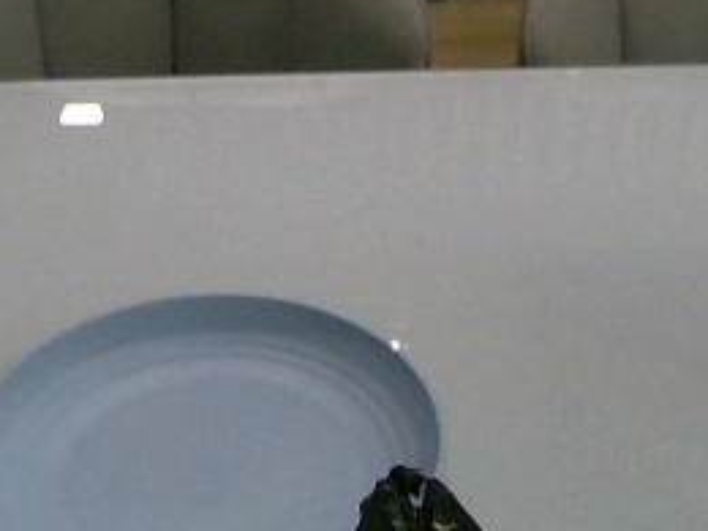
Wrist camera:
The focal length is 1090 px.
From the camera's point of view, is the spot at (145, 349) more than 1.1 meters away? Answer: no
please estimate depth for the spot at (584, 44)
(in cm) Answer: approx. 99.4 centimeters
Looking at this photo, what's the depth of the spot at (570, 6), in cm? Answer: approx. 98.0 centimeters
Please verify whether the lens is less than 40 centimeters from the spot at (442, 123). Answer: no
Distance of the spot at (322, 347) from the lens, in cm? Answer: approx. 52.5 centimeters
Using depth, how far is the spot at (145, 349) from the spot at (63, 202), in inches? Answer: approx. 7.4 inches
